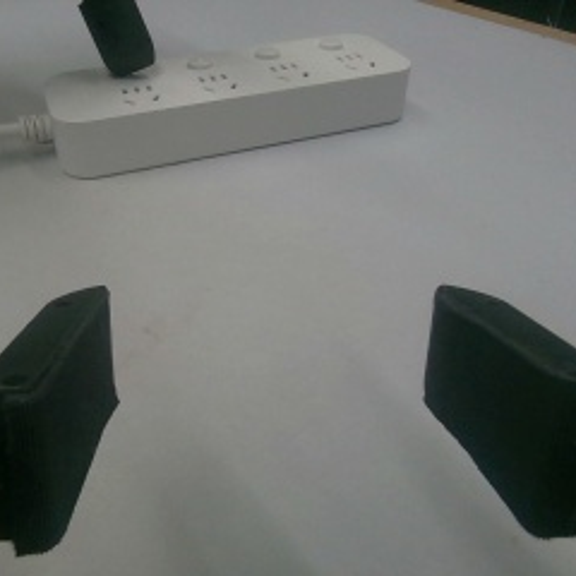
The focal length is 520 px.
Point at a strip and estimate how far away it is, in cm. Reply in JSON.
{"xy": [236, 97], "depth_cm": 26.2}
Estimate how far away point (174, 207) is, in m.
0.244
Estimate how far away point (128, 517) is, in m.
0.138
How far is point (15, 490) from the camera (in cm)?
6.9
